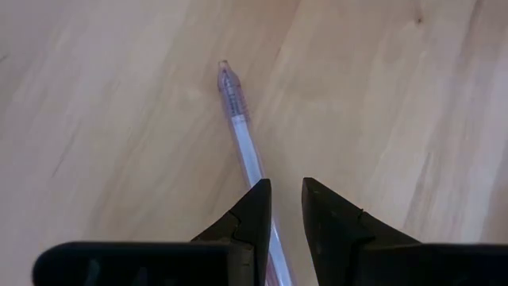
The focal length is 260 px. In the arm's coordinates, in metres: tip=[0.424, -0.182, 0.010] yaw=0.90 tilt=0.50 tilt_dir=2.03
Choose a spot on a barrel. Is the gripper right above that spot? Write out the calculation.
Barrel: pixel (258, 171)
Going straight down, the gripper lands at: (274, 189)
Offset right in the image ≈ -0.009 m
Offset up in the image ≈ 0.008 m
Image right, in the arm's axes = (cos(yaw), sin(yaw)) = (cos(0.90), sin(0.90)) = (0.622, 0.783)
Image up, in the arm's axes = (-sin(yaw), cos(yaw)) = (-0.783, 0.622)
Move = offset right × image right + offset up × image up = -0.009 × (0.622, 0.783) + 0.008 × (-0.783, 0.622) = (-0.012, -0.002) m
New position = tip + move = (0.424, -0.182) + (-0.012, -0.002) = (0.412, -0.184) m
Distance to move = √((-0.012)² + (-0.002)²) = 0.012 m
Lined up (within 0.02 m)? 0.012 < 0.02, so yes
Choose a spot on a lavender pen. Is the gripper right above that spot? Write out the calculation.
Lavender pen: pixel (238, 119)
Going straight down, the gripper lands at: (274, 189)
Offset right in the image ≈ -0.017 m
Offset up in the image ≈ 0.031 m
Image right, in the arm's axes = (cos(yaw), sin(yaw)) = (cos(0.90), sin(0.90)) = (0.622, 0.783)
Image up, in the arm's axes = (-sin(yaw), cos(yaw)) = (-0.783, 0.622)
Move = offset right × image right + offset up × image up = -0.017 × (0.622, 0.783) + 0.031 × (-0.783, 0.622) = (-0.035, 0.006) m
New position = tip + move = (0.424, -0.182) + (-0.035, 0.006) = (0.389, -0.176) m
Distance to move = √((-0.035)² + 0.006²) = 0.036 m
Lined up (within 0.02 m)? 0.036 ≥ 0.02, so no
